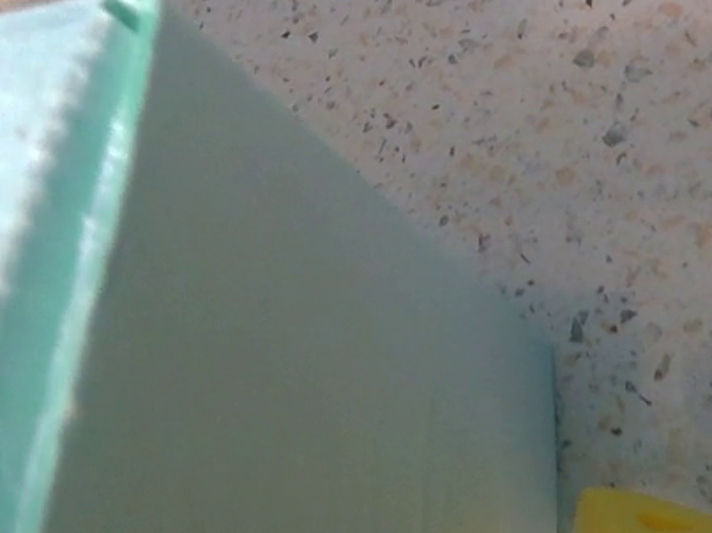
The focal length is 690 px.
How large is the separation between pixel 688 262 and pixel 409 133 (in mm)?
63

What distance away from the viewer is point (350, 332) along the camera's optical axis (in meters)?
0.064

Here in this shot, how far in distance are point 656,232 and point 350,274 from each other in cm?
7.7

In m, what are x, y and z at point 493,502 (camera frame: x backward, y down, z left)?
(-0.092, 0.032, -0.019)

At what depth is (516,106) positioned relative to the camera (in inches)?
5.38

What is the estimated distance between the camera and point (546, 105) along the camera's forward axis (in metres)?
0.134

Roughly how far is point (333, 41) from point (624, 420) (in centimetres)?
10.6

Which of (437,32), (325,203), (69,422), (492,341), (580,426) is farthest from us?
(437,32)

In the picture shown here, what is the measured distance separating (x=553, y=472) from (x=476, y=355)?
1.66 inches

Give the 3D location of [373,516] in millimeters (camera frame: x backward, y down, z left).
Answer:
(-64, 23, -2)

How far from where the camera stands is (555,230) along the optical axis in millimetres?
129

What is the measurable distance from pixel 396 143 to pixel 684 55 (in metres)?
0.060

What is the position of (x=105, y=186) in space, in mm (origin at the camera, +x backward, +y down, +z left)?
(-44, -5, 15)

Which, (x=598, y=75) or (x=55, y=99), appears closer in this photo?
(x=55, y=99)

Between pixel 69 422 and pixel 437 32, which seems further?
pixel 437 32

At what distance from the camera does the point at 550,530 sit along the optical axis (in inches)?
4.54

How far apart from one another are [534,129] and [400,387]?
80mm

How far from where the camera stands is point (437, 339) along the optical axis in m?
0.081

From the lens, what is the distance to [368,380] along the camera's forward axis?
66 millimetres

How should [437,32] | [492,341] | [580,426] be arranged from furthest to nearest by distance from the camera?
[437,32] → [580,426] → [492,341]

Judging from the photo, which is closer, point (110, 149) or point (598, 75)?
point (110, 149)

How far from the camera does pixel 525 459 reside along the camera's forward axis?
106 millimetres

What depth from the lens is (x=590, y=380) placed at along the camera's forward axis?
12.1cm
